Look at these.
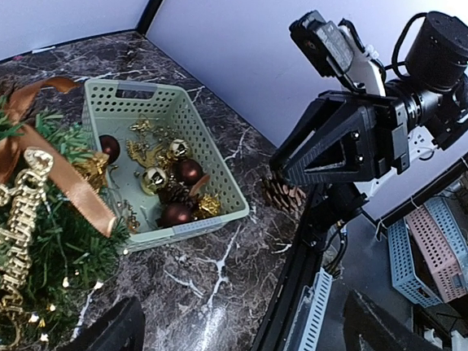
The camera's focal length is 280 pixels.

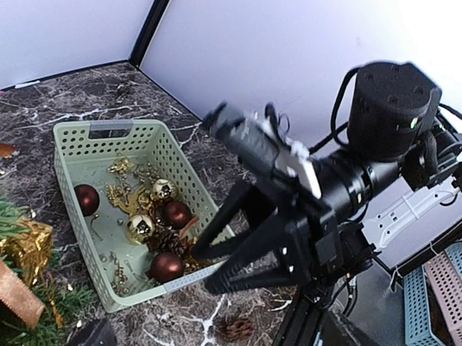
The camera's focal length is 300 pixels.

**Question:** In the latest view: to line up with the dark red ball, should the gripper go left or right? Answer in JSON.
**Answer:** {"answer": "left"}

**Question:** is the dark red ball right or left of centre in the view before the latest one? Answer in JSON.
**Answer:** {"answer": "left"}

